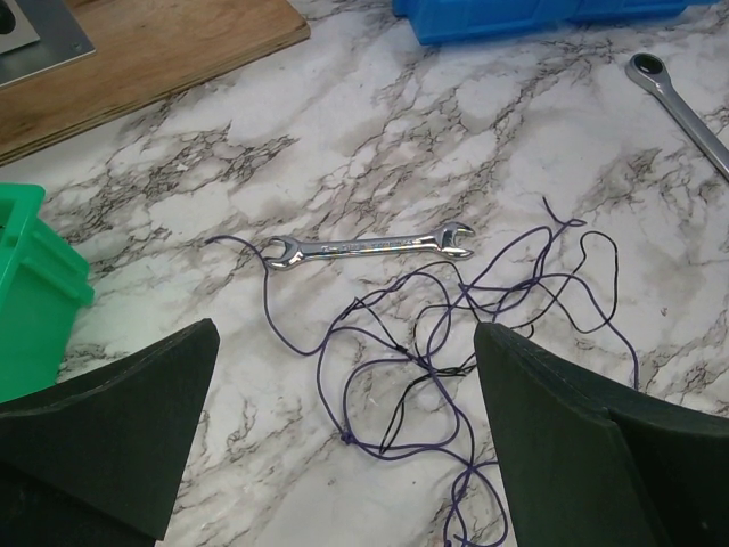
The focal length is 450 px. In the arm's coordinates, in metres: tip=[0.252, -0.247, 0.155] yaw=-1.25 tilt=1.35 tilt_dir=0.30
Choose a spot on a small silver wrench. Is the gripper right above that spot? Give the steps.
Small silver wrench: pixel (439, 242)
Spot straight below the gripper: (340, 413)
Gap right in the image ≈ 0.068 m
Gap up in the image ≈ 0.119 m
Image right, in the arm's axes = (cos(yaw), sin(yaw)) = (cos(-1.25), sin(-1.25)) = (0.315, -0.949)
Image up, in the arm's axes = (-sin(yaw), cos(yaw)) = (0.949, 0.315)
Move = gap right × image right + gap up × image up = 0.068 × (0.315, -0.949) + 0.119 × (0.949, 0.315) = (0.134, -0.027) m
Goal = tip + move = (0.252, -0.247) + (0.134, -0.027) = (0.386, -0.274) m
Length of the move = √(0.134² + (-0.027)²) = 0.137 m
Lined up (within 0.02 m)? 0.137 ≥ 0.02, so no
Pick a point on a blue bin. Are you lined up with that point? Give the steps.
Blue bin: pixel (439, 22)
Spot straight below the gripper: (340, 413)
Gap right in the image ≈ 0.075 m
Gap up in the image ≈ 0.312 m
Image right, in the arm's axes = (cos(yaw), sin(yaw)) = (cos(-1.25), sin(-1.25)) = (0.315, -0.949)
Image up, in the arm's axes = (-sin(yaw), cos(yaw)) = (0.949, 0.315)
Move = gap right × image right + gap up × image up = 0.075 × (0.315, -0.949) + 0.312 × (0.949, 0.315) = (0.320, 0.027) m
Goal = tip + move = (0.252, -0.247) + (0.320, 0.027) = (0.572, -0.220) m
Length of the move = √(0.320² + 0.027²) = 0.321 m
Lined up (within 0.02 m)? 0.321 ≥ 0.02, so no
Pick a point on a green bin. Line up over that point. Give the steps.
Green bin: pixel (43, 287)
Spot straight below the gripper: (340, 413)
Gap right in the image ≈ -0.166 m
Gap up in the image ≈ 0.056 m
Image right, in the arm's axes = (cos(yaw), sin(yaw)) = (cos(-1.25), sin(-1.25)) = (0.315, -0.949)
Image up, in the arm's axes = (-sin(yaw), cos(yaw)) = (0.949, 0.315)
Move = gap right × image right + gap up × image up = -0.166 × (0.315, -0.949) + 0.056 × (0.949, 0.315) = (0.001, 0.175) m
Goal = tip + move = (0.252, -0.247) + (0.001, 0.175) = (0.253, -0.072) m
Length of the move = √(0.001² + 0.175²) = 0.175 m
Lined up before moving (within 0.02 m)? 0.175 ≥ 0.02, so no
